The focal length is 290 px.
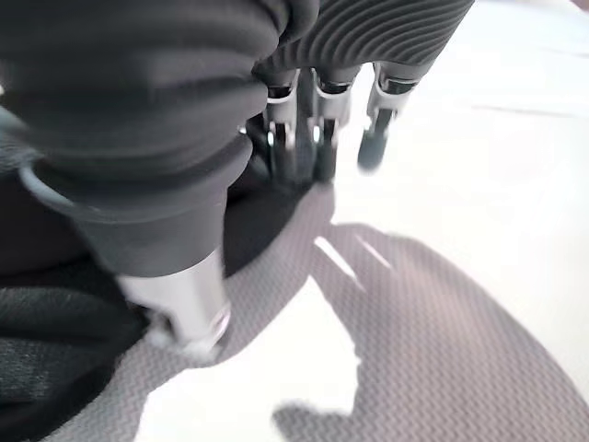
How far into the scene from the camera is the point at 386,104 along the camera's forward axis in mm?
123

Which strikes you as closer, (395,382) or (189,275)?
(189,275)

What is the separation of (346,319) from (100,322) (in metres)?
0.092

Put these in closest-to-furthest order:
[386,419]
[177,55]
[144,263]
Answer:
[177,55] → [144,263] → [386,419]

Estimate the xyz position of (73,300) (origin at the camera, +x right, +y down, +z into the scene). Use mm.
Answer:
(-64, 20, 89)

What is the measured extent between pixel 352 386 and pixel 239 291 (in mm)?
59

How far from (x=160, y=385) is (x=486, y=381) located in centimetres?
12.1

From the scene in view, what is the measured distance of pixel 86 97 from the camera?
0.140 feet

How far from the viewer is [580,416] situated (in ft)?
0.329

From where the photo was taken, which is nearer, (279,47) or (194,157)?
(194,157)

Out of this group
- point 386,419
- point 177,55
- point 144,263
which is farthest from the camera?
point 386,419

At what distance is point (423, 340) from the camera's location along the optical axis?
0.119m

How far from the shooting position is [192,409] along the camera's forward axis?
4.08 inches

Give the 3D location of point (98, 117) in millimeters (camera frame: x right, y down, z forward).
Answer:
(-28, -18, 44)

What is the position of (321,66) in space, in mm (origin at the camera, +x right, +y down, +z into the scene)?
(13, -56, 96)

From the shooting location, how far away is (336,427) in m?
0.101

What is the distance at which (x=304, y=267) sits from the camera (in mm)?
141

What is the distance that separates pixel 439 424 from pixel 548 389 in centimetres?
4.7

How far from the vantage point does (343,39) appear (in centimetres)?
8.3

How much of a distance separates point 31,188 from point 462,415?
14.0 cm

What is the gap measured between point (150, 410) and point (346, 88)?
14.7 centimetres

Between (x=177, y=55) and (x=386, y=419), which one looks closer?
(x=177, y=55)

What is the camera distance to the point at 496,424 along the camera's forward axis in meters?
0.100
